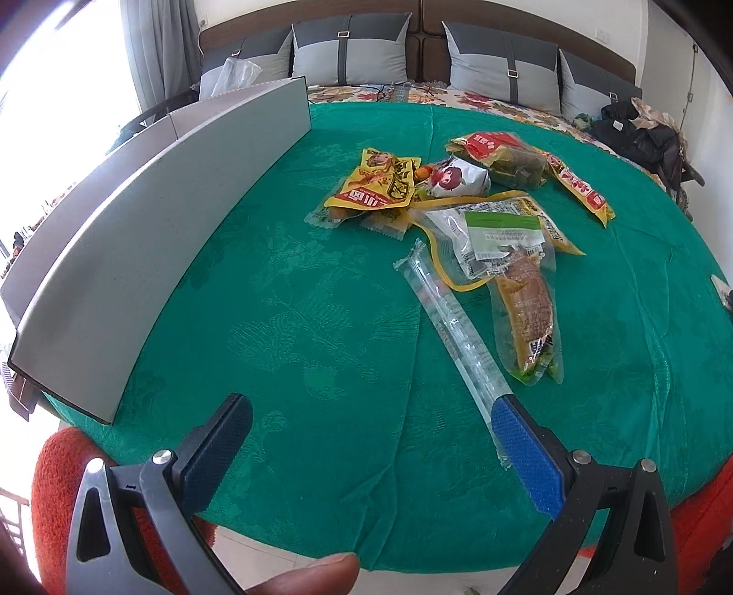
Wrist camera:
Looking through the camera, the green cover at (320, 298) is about 18.9 cm away.
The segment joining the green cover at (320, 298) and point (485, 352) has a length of 11.1 cm.
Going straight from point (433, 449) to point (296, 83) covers 46.3 cm.
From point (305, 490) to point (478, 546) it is 9.4 cm.
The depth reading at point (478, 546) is 9.8 cm.
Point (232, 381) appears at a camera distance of 15.5 cm.
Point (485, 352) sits 14.7 cm from the camera.
